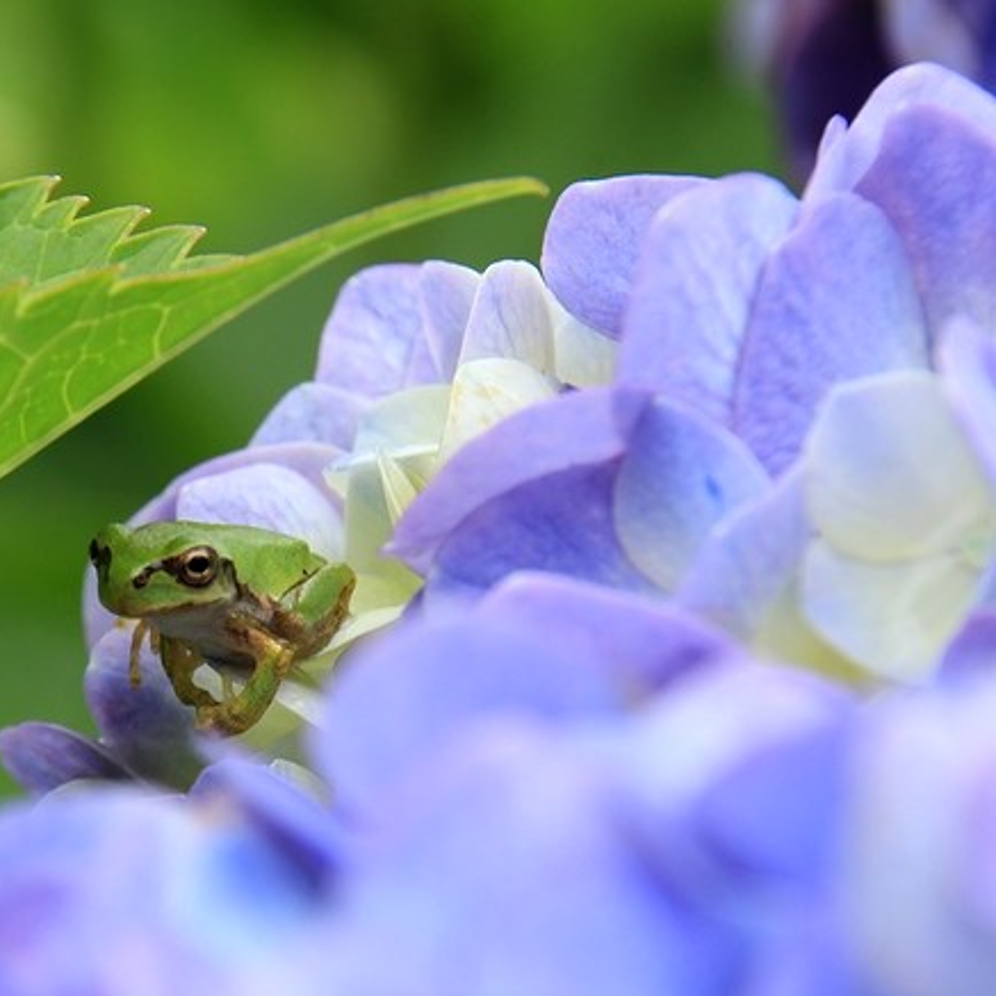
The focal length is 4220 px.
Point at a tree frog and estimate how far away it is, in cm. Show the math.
Location: (222, 607)
Endpoints: (92, 564), (327, 641)
Size in the image = sqrt((327 - 92)^2 + (641 - 564)^2) = 247 px
Real size ≈ 2.3 cm
Depth = focal length * real size / size in the image = 4220 * 2.3 / 247 = 39.3 cm
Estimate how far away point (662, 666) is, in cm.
30.6
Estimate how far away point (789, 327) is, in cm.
34.4
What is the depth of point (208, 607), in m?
0.40
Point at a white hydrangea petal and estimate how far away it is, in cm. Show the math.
Location: (887, 607)
Endpoints: (803, 596), (965, 616)
Size in the image = sqrt((965 - 803)^2 + (616 - 596)^2) = 163 px
Real size ≈ 1.3 cm
Depth = focal length * real size / size in the image = 4220 * 1.3 / 163 = 33.7 cm
